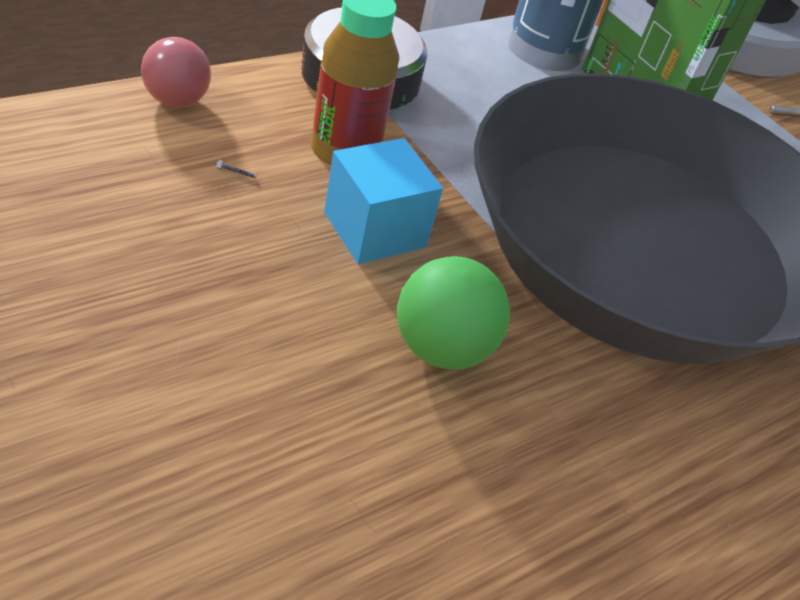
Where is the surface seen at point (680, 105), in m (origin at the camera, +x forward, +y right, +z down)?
(0.588, 0.194, -0.134)

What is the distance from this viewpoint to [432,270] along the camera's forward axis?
413mm

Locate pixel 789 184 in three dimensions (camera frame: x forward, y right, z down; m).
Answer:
(0.558, 0.256, -0.076)

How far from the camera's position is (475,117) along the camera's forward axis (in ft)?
1.96

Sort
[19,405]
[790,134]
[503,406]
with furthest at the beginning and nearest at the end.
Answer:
1. [790,134]
2. [503,406]
3. [19,405]

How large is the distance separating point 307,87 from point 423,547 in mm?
342

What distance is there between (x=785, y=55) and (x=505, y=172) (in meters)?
0.31

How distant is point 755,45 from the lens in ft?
2.25

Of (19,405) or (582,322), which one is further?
(582,322)

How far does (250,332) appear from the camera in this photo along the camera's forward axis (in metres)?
0.43

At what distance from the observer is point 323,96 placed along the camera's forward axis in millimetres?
507

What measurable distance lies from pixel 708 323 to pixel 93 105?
1.302 ft

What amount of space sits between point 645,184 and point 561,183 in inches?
2.44

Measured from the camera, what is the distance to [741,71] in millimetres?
705

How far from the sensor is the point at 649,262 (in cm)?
52.0

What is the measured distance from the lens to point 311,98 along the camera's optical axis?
57.9 centimetres

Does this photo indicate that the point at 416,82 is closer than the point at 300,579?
No

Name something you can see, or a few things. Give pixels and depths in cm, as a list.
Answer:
- bottle (356, 78): 48.6 cm
- block (381, 199): 45.1 cm
